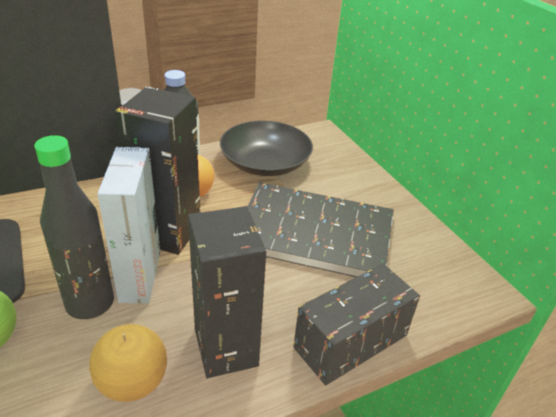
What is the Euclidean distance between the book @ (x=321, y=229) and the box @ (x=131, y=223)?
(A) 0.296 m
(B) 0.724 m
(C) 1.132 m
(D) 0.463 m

A

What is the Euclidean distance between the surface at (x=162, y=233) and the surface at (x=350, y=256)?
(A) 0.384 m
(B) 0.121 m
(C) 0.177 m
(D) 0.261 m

D

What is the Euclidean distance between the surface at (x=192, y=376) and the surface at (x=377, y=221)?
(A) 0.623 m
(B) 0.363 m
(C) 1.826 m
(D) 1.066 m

B

